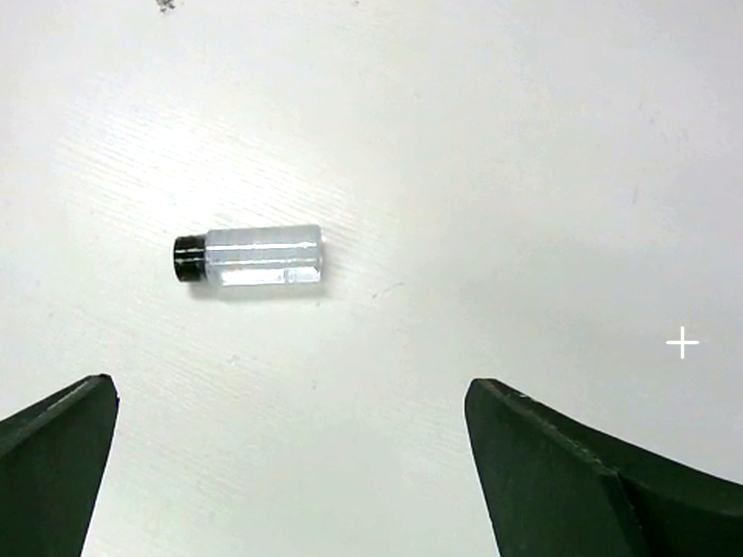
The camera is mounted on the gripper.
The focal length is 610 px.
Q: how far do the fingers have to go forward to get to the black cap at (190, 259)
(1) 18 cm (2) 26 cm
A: (1)
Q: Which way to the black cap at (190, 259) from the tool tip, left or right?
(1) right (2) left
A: (2)
